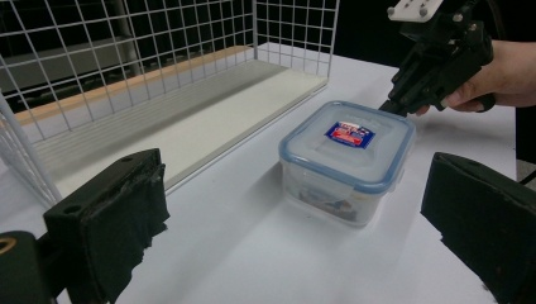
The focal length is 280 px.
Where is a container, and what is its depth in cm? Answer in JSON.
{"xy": [347, 152], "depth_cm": 21.9}
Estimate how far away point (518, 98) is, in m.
0.295
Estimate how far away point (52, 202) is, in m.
0.224
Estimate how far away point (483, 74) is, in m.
0.270
